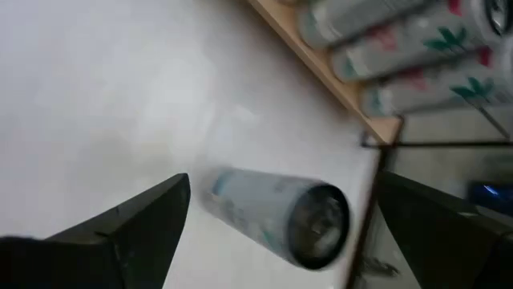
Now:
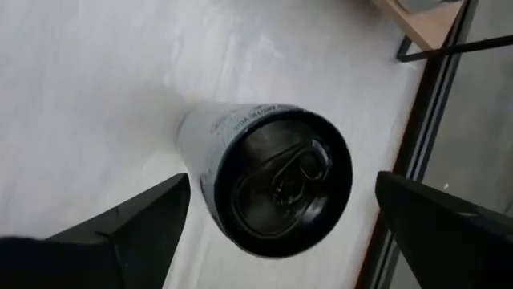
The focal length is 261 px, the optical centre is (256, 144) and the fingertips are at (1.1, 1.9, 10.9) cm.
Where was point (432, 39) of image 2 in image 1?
[383, 136]
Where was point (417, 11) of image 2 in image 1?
[372, 116]
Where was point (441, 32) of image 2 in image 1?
[388, 133]
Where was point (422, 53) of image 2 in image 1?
[377, 144]
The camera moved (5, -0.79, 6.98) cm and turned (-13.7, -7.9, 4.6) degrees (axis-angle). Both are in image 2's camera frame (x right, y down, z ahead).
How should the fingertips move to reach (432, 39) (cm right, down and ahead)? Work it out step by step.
In image 1: (383, 136)
Lens distortion: small
Corrected for the turn = (383, 136) rotated by (13.7, 7.9, -4.6) degrees = (434, 55)
Disparity in y = 55 - 39 = 16 px
Pixels from centre = 55 - 144 = -89 px
Depth = (focal length * move down - pixels from centre * move ahead) / disparity = (261 * (-0.79) - (-89) * 6.98) / 16 = (-206.19 - (-621.22)) / 16 = 415.03 / 16 = 25.9 cm
Right of the camera ≈ 17.8 cm
Down from the camera ≈ -10.5 cm
Offset = (right, down, depth) - fingertips = (17.8, -10.5, 25.9) - (1.1, 1.9, 10.9) = (16.7, -12.4, 15.0) cm
Between the fingers? no
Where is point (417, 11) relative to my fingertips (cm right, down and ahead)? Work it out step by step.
In image 1: (372, 116)
Lens distortion: small, but the point shifts too little to triangulate reliably
Depth ≈ 23.2 cm
Right of the camera ≈ 14.5 cm
Down from the camera ≈ -12.0 cm
Offset = (right, down, depth) - fingertips = (14.5, -12.0, 23.2) - (1.1, 1.9, 10.9) = (13.4, -13.9, 12.3) cm
Between the fingers? no
